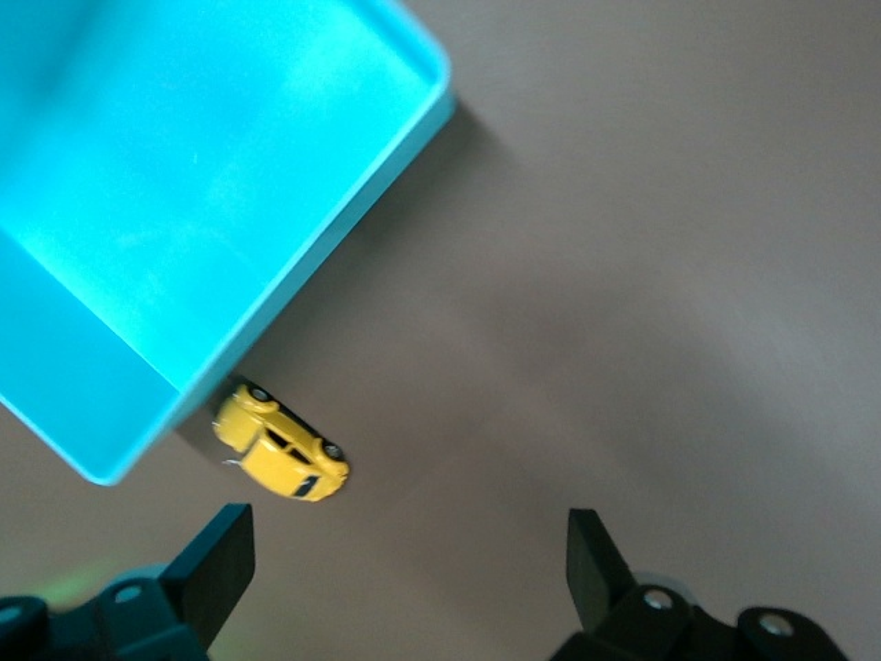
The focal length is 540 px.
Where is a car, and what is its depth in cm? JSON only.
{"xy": [285, 455], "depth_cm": 38.3}
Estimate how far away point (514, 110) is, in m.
0.326
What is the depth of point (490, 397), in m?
0.382
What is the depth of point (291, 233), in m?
0.369
